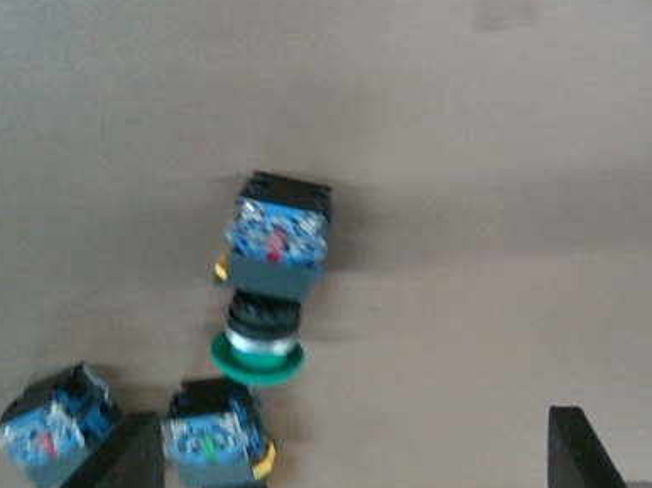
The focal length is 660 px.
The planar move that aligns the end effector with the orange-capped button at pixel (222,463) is 6.7 cm to the left and 7.2 cm down.
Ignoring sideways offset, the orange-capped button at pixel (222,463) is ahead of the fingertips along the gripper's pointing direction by 11.2 cm.
